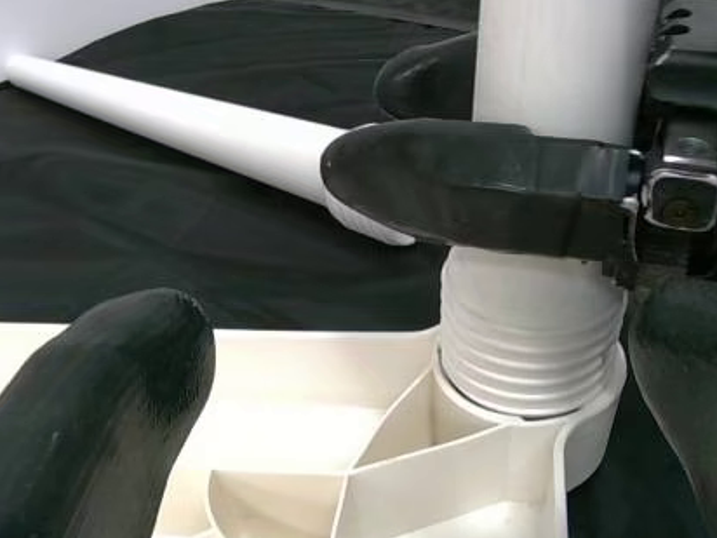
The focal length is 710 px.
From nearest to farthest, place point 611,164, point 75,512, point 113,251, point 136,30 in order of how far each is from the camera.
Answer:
point 75,512
point 611,164
point 113,251
point 136,30

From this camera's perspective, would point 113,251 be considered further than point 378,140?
Yes

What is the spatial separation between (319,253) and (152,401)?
25.0cm

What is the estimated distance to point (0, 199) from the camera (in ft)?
1.331

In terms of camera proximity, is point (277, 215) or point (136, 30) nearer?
point (277, 215)

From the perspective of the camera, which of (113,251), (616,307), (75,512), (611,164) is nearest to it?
(75,512)

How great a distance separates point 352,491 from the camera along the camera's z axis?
0.613ft

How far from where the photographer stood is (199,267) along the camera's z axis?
0.331m

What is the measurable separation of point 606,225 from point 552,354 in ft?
0.182

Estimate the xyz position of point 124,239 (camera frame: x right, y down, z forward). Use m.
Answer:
(-0.120, -0.014, 0.359)

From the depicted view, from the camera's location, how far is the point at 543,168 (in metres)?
0.139

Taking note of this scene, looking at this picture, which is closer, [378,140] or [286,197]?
[378,140]

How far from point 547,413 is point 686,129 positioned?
9.0 cm

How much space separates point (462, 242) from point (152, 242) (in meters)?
0.233

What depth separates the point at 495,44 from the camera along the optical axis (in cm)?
15.3

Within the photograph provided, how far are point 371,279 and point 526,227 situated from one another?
0.164m

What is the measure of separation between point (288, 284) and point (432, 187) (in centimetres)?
17.1

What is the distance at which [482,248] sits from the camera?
0.508 ft

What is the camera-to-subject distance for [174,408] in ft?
0.283

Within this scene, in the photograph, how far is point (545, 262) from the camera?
0.165m

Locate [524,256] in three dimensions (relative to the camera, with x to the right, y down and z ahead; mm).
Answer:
(39, -3, 166)

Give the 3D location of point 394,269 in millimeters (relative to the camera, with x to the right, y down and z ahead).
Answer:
(15, 1, 309)

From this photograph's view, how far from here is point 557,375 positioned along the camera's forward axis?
189 millimetres
